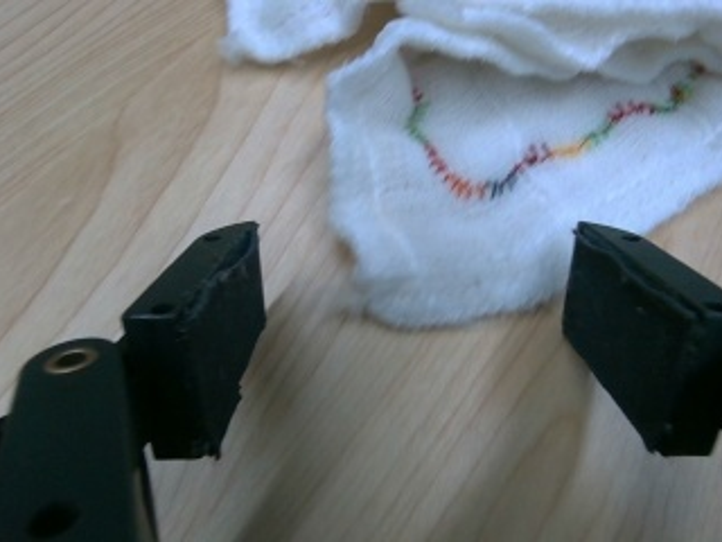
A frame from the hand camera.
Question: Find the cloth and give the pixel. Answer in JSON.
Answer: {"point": [538, 170]}

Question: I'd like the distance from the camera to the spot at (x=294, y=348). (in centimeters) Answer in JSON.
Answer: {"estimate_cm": 10.3}

